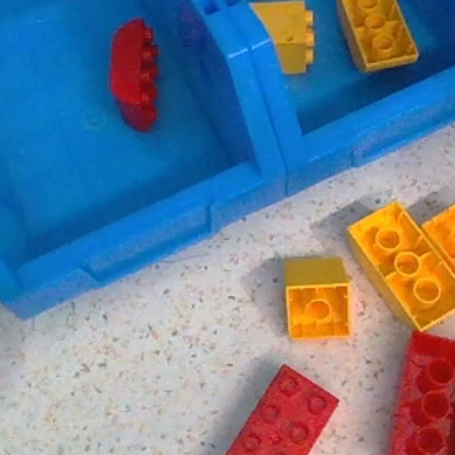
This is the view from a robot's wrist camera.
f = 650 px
To drag the yellow lego at (374,25) toward the centre of the photo, which way should it be pulled, left or right? -> left
If the yellow lego at (374,25) were mistakenly moved to exactly where the red lego at (287,422) is, would it shift to the left or right? -> left
